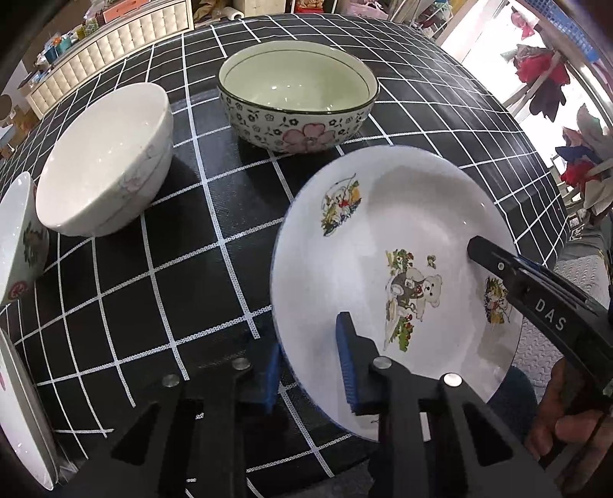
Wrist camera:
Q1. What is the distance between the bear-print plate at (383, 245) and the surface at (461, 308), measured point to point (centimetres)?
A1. 7.6

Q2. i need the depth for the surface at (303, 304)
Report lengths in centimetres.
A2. 10.8

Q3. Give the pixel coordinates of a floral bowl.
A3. (297, 95)

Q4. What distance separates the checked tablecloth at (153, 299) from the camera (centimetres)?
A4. 11.9

